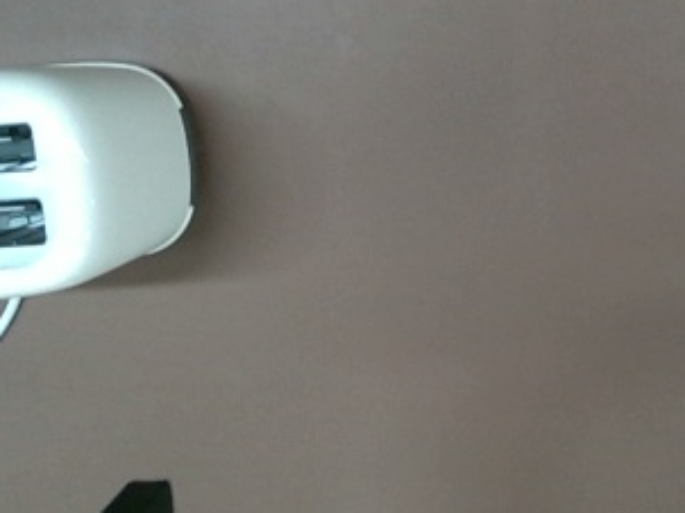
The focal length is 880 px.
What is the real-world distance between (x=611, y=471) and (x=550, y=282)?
0.500ft

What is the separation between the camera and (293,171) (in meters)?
0.642

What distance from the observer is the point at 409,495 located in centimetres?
67.6

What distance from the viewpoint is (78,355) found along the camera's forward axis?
697mm

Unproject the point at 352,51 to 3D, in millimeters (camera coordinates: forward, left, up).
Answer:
(618, -8, 144)

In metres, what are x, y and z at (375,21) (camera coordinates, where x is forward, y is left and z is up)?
(0.611, -0.024, 0.164)

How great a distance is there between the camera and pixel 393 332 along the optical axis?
653 millimetres

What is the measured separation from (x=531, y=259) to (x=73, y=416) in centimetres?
36.4

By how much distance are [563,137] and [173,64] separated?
0.281 metres

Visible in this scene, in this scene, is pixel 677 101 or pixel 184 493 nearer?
pixel 677 101

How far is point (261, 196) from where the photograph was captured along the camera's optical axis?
65.0 cm

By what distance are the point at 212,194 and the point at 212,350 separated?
0.383 feet

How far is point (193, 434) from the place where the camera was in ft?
2.280

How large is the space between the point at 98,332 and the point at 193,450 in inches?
4.45

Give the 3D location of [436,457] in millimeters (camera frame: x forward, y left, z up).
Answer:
(667, -72, -150)

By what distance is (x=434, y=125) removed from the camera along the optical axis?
0.618 meters

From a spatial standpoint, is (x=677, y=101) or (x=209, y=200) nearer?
(x=677, y=101)

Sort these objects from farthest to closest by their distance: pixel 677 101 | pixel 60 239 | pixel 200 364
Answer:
pixel 200 364
pixel 677 101
pixel 60 239

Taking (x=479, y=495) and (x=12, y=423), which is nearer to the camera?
(x=479, y=495)

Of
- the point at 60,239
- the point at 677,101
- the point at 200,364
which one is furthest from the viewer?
the point at 200,364

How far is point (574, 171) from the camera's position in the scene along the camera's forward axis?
0.607m

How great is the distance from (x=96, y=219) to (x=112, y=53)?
18.1 cm

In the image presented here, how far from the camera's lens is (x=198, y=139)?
64.9 centimetres
